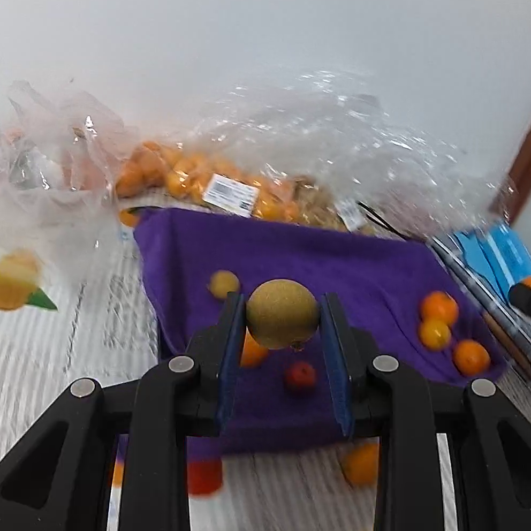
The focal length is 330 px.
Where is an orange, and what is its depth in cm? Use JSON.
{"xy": [472, 359], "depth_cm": 25.9}
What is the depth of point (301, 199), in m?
0.423
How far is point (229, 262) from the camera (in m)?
0.307
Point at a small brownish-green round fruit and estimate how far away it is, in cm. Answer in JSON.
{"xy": [282, 313], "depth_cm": 11.1}
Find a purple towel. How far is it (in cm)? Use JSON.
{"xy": [380, 280], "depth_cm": 36.7}
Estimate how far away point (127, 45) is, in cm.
34.3
